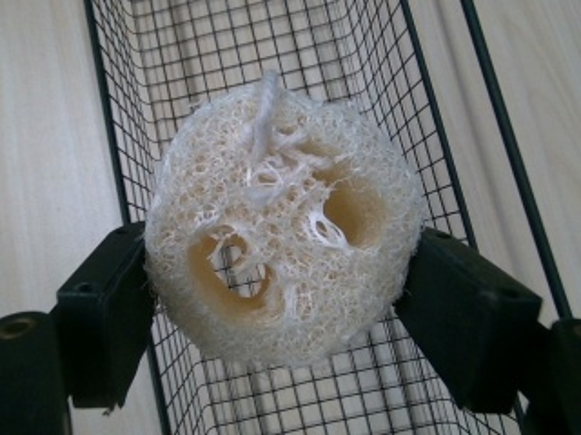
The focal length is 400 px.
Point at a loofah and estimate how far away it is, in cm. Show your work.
Position in the image: (289, 189)
Edge pixels: (225, 357), (331, 105)
Span in the image = √((331 - 225)² + (357 - 105)²) = 273 px
Real span ≈ 5.0 cm
Distance from the camera = focal length · real span / span in the image = 400 · 5.0 / 273 = 7.3 cm
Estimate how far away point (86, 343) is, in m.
0.067
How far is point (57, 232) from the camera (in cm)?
26.0
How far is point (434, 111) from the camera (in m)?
0.179
